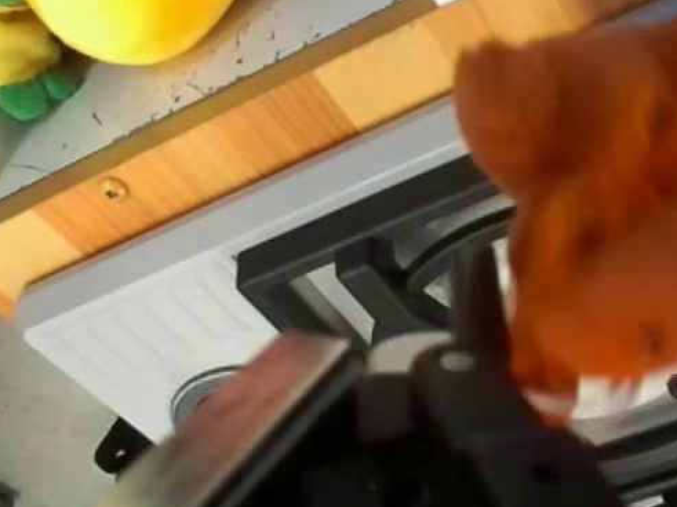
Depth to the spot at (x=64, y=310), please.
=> ~28.9 cm
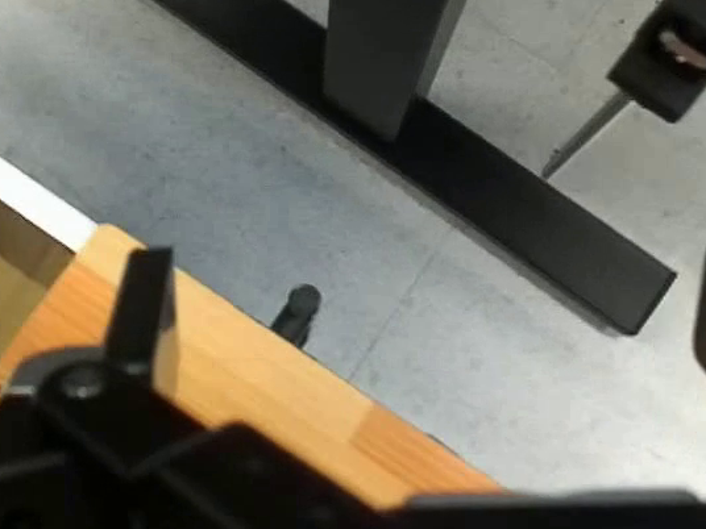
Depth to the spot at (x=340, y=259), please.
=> ~95.1 cm
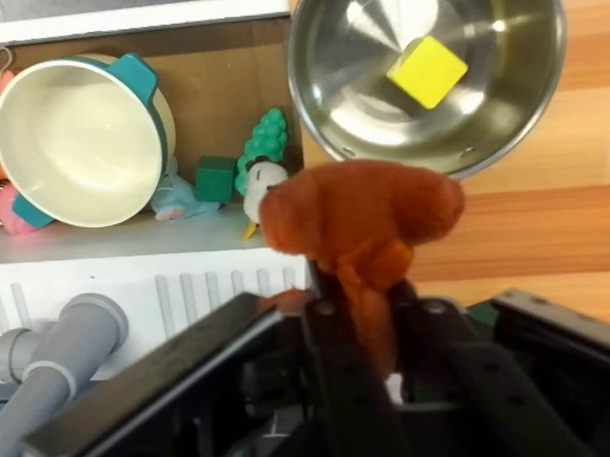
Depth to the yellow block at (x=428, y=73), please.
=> ~31.9 cm
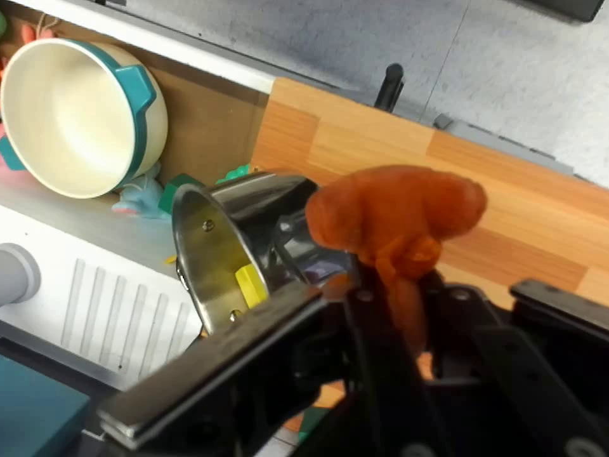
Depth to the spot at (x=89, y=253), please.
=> ~37.0 cm
